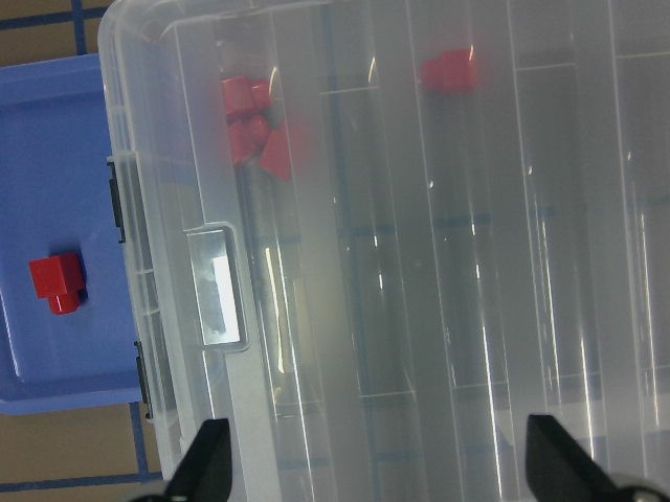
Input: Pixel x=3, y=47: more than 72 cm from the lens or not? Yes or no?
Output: no
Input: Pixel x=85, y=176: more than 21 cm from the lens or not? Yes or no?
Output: yes
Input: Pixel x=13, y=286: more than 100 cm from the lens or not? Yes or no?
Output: no
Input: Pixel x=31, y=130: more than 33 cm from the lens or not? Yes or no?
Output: yes
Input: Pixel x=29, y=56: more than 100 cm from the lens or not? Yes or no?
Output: no
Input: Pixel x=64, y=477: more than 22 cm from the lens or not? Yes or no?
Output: yes
